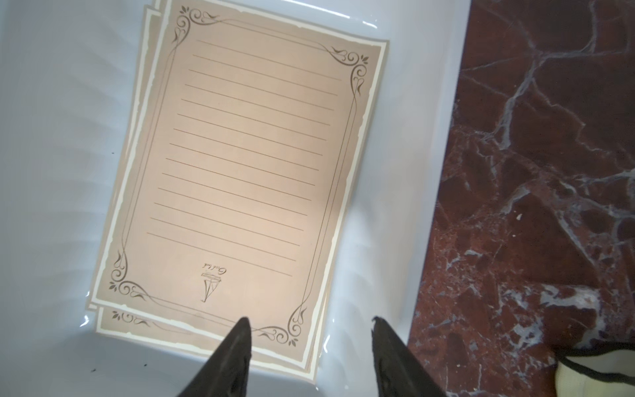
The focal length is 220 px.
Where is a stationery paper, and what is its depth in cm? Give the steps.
Location: (240, 165)
Edges: (120, 160), (345, 209)
Size in the image = sqrt((345 - 120)^2 + (209 - 160)^2) = 230 px
Real size: about 18.8 cm
Depth = focal length * real size / size in the image = 220 * 18.8 / 230 = 18.0 cm
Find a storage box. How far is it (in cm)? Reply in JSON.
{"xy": [51, 138], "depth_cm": 14.6}
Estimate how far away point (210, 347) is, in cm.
18.4
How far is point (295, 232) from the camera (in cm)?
18.4
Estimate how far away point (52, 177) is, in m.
0.15
